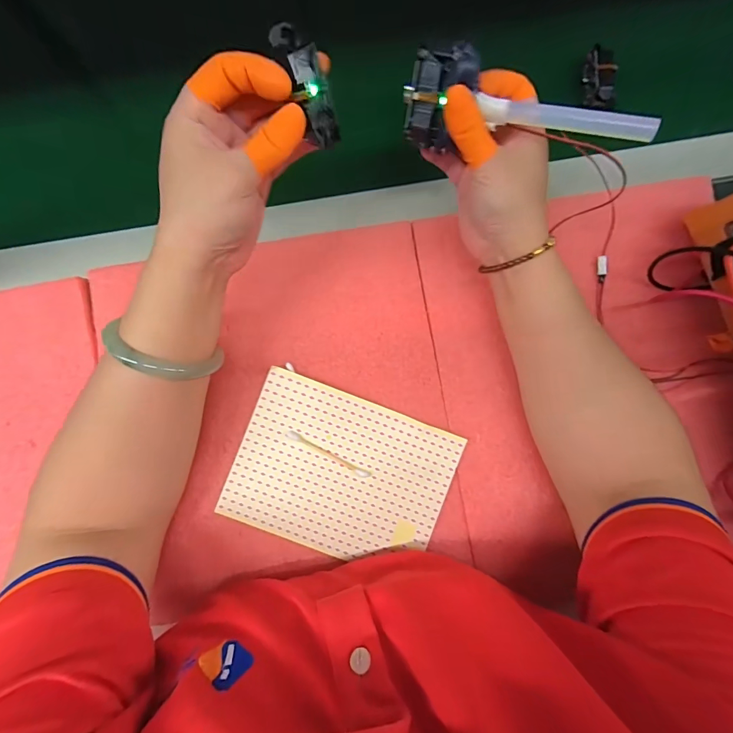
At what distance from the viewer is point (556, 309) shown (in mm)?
257

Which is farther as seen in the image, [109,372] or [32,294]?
[32,294]

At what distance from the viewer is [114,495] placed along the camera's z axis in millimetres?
242

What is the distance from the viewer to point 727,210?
0.883 feet

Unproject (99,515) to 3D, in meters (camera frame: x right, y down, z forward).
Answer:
(-0.168, 0.094, 0.236)

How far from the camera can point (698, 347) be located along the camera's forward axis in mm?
313

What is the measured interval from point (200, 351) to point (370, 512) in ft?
0.591

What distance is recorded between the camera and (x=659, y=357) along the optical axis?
0.321m

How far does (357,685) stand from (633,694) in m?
0.128

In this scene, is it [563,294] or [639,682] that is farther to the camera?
[563,294]

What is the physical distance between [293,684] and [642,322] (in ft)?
1.186

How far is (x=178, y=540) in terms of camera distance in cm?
29.7

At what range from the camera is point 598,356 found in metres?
0.262

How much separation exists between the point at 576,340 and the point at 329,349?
7.27 inches

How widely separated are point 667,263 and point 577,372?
15.6 centimetres

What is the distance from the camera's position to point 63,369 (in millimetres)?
299

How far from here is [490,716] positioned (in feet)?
0.553

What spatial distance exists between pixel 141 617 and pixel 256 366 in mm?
177

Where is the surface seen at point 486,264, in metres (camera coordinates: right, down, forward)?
(0.088, -0.075, 0.276)

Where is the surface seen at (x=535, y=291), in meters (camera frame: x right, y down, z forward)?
(0.115, -0.051, 0.256)

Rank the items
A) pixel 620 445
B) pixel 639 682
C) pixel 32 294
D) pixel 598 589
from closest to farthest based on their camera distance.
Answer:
pixel 639 682
pixel 598 589
pixel 620 445
pixel 32 294

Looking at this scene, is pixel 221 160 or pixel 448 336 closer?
pixel 221 160

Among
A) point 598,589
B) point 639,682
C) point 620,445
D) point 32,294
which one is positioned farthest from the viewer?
point 32,294
